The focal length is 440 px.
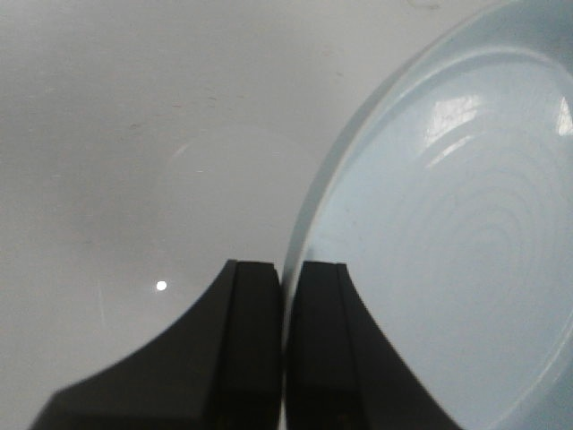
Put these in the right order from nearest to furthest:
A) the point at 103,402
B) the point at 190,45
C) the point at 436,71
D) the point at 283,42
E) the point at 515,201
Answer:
the point at 103,402, the point at 436,71, the point at 515,201, the point at 190,45, the point at 283,42

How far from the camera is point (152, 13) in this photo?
0.812ft

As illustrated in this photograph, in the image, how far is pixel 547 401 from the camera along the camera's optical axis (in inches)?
7.33

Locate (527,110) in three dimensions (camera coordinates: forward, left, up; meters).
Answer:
(0.149, -0.081, 0.028)

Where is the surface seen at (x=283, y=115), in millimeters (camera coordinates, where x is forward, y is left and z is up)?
(278, 2, 51)

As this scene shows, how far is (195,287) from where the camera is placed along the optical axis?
0.861 ft

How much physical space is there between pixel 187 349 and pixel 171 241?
0.187 m

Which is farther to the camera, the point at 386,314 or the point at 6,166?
the point at 6,166

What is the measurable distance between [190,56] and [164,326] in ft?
0.516

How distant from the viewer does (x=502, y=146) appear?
14.8 cm

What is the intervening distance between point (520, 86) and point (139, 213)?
0.644 feet

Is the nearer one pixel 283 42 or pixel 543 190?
pixel 543 190

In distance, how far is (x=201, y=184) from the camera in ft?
0.857

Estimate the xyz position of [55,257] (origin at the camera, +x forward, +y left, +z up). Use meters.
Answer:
(0.235, 0.123, -0.033)

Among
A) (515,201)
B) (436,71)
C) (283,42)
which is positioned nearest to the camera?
(436,71)

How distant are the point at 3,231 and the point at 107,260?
0.171 feet

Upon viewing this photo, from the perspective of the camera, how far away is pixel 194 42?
0.841 ft

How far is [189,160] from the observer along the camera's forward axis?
0.846ft

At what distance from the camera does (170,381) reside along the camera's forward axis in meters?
0.068

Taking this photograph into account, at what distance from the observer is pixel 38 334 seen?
0.234m

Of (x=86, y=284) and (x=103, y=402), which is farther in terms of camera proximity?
(x=86, y=284)

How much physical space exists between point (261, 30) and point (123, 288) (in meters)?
0.173

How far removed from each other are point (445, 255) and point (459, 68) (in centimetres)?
6.2
